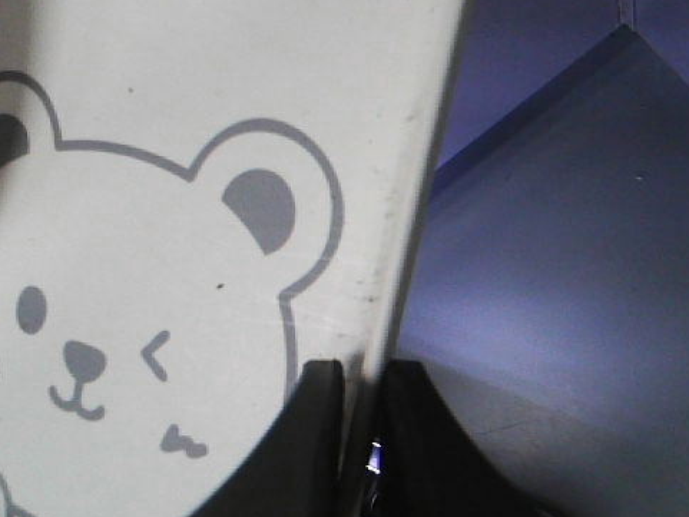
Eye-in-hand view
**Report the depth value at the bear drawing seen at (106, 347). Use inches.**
Its depth is about 6.5 in.

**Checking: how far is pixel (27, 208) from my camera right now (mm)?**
168 mm.

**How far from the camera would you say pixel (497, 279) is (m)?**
Estimated at 1.015 m.

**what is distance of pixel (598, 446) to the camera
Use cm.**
Maybe 100.5 cm.

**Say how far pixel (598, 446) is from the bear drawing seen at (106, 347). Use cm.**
It comes to 96.8 cm.

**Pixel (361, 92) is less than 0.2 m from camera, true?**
Yes

